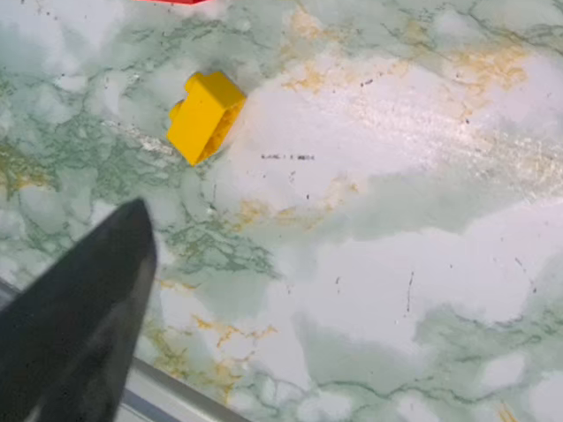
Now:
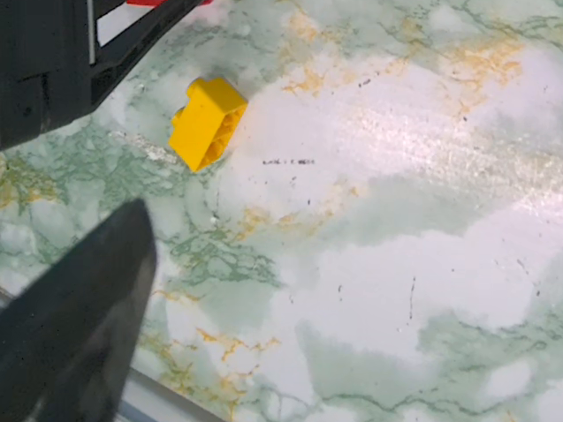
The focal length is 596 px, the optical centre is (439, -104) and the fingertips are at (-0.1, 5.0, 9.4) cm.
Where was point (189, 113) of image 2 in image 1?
[188, 107]
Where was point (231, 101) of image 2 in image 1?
[230, 96]
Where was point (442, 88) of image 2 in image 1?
[445, 91]
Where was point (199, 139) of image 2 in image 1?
[197, 132]
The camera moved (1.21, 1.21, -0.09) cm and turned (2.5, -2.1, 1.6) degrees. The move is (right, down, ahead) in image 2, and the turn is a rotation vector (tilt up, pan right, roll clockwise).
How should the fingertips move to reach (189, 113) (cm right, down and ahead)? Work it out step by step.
Match in image 1: (188, 107)
Lens distortion: small
With the camera's turn undone = (188, 107) rotated by (-2.5, 2.1, -1.6) degrees = (216, 140)
Shift in x = 216 - 189 = 27 px
Pixels from centre = 216 - 439 = -223 px
Depth = (focal length * move right - pixels from centre * move ahead) / shift = (596 * 1.21 - (-223) * (-0.09)) / 27 = (721.16 - 20.07) / 27 = 701.09 / 27 = 26.0 cm
Right of the camera ≈ -11.0 cm
Down from the camera ≈ 9.0 cm
Offset = (right, down, depth) - fingertips = (-11.0, 9.0, 26.0) - (-0.1, 5.0, 9.4) = (-10.9, 4.0, 16.6) cm
Between the fingers? no
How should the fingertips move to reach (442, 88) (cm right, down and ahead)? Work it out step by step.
Match in image 1: (445, 91)
Lens distortion: small
With the camera's turn undone = (445, 91) rotated by (-2.5, 2.1, -1.6) degrees = (473, 120)
Shift in y = 120 - 88 = 32 px
Pixels from centre = 120 - (-104) = 224 px
Depth = (focal length * move down - pixels from centre * move ahead) / shift = (596 * 1.21 - 224 * (-0.09)) / 32 = (721.16 - (-20.16)) / 32 = 741.32 / 32 = 23.2 cm
Right of the camera ≈ 0.1 cm
Down from the camera ≈ 7.1 cm
Offset = (right, down, depth) - fingertips = (0.1, 7.1, 23.2) - (-0.1, 5.0, 9.4) = (0.2, 2.1, 13.8) cm
Between the fingers? no
